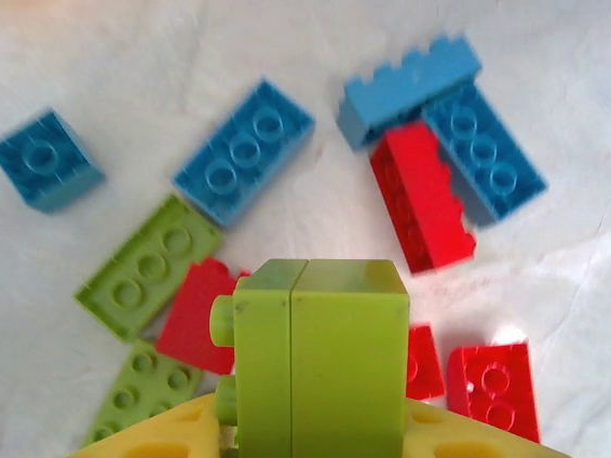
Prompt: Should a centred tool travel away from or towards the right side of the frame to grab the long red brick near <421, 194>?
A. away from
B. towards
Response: B.

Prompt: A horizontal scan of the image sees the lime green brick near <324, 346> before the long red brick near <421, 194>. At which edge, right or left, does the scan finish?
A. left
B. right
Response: B.

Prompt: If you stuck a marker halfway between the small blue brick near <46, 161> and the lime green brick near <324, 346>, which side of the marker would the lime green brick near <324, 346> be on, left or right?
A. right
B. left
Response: A.

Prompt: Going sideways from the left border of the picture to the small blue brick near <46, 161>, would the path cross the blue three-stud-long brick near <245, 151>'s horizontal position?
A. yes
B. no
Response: B.

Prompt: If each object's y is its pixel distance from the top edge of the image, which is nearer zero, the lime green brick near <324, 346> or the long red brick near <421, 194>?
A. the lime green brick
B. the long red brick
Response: B.

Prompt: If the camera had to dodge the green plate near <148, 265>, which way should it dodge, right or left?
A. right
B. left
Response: A.

